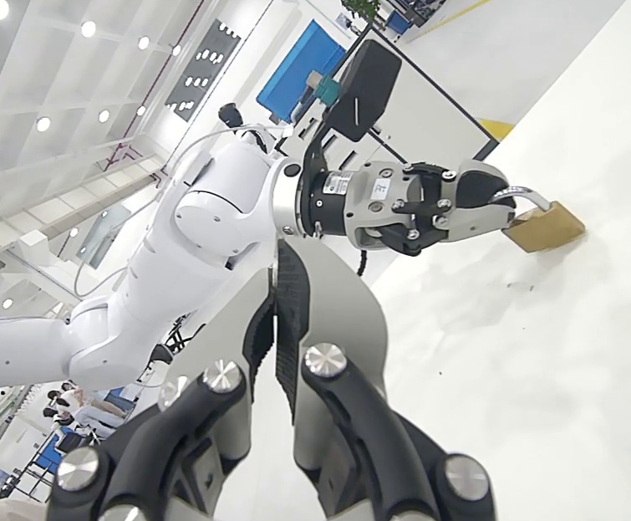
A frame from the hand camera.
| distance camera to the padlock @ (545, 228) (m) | 0.317 |
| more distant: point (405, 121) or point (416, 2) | point (416, 2) |
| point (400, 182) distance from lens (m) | 0.331 |
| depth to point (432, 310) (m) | 0.410 |
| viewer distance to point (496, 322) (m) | 0.327 |
